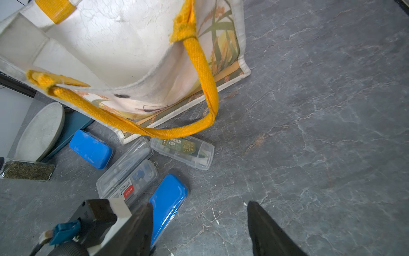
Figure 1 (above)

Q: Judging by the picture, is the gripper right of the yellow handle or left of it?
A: right
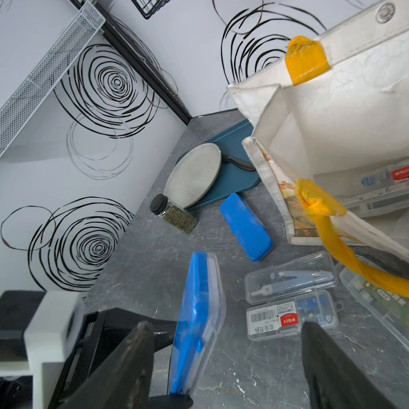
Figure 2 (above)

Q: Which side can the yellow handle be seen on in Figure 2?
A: right
